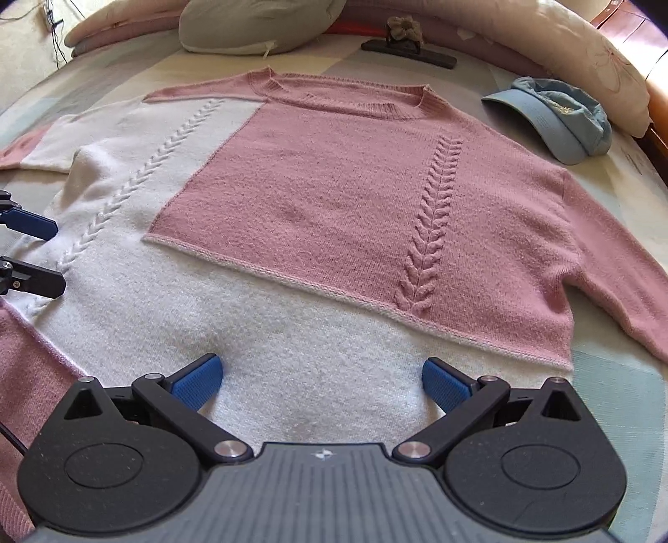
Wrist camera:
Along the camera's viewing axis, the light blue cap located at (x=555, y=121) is 26.4 cm out.
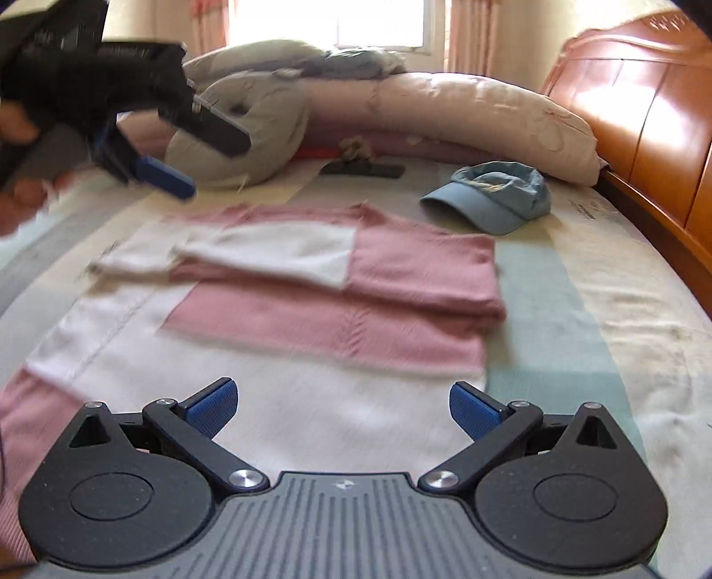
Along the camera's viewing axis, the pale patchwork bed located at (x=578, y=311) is 29.5 cm out.
